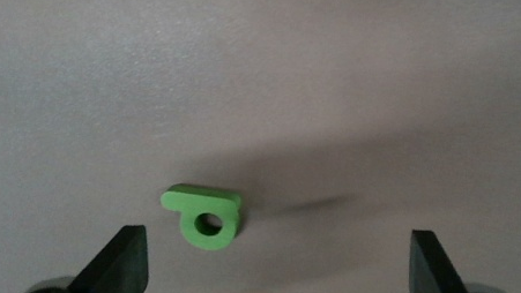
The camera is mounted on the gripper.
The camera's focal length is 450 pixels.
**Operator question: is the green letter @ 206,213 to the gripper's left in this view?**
Yes

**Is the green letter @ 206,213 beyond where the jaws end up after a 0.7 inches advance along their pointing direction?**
Yes

